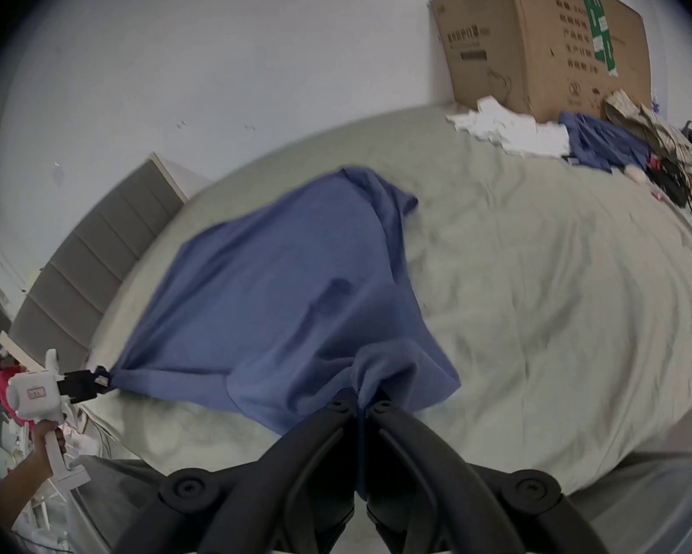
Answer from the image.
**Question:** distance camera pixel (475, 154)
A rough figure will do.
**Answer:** The camera is 39 centimetres from pixel (475, 154).

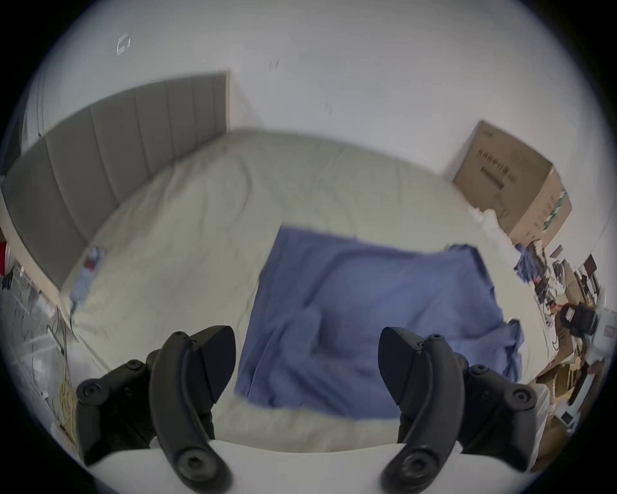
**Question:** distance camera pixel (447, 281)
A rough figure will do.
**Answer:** The camera is 33 centimetres from pixel (447, 281).

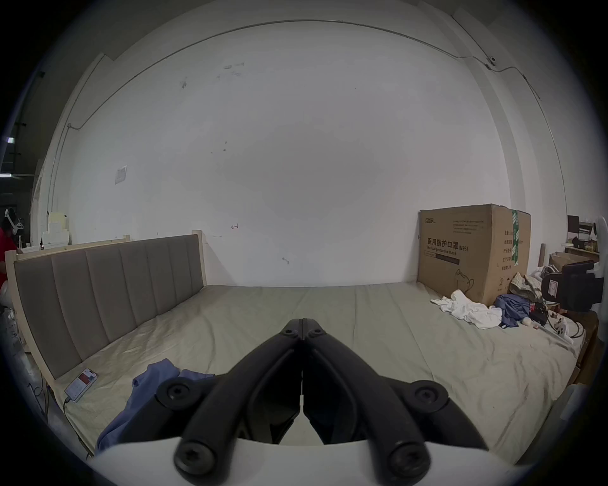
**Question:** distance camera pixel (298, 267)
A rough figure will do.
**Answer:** The camera is 114 centimetres from pixel (298, 267).

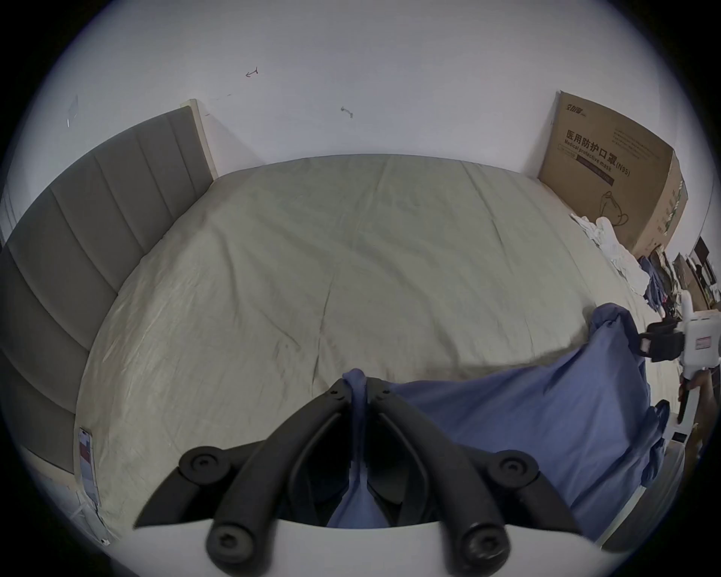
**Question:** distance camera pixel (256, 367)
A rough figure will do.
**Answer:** The camera is 21 centimetres from pixel (256, 367).

